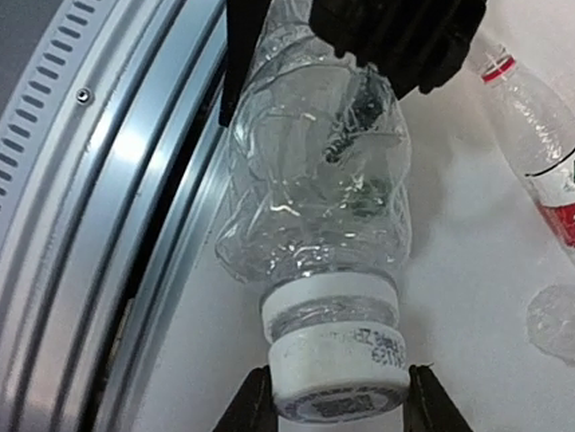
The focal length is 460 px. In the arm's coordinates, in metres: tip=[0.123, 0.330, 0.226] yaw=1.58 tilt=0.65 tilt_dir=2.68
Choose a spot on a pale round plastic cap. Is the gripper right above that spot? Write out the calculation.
Pale round plastic cap: at (339, 372)
Spot straight below the gripper: (339, 388)
Error right in the picture ≈ -0.005 m
Error up in the picture ≈ 0.009 m
Picture right, in the arm's axes = (cos(yaw), sin(yaw)) = (cos(1.58), sin(1.58)) = (-0.009, 1.000)
Picture up, in the arm's axes = (-sin(yaw), cos(yaw)) = (-1.000, -0.009)
Move = error right * picture right + error up * picture up = -0.005 * (-0.009, 1.000) + 0.009 * (-1.000, -0.009) = (-0.009, -0.005) m
New position = tip + move = (0.123, 0.330) + (-0.009, -0.005) = (0.114, 0.325) m
Length of the move = sqrt((-0.009)^2 + (-0.005)^2) = 0.010 m
Lined up (within 0.02 m)? 0.010 < 0.02, so yes
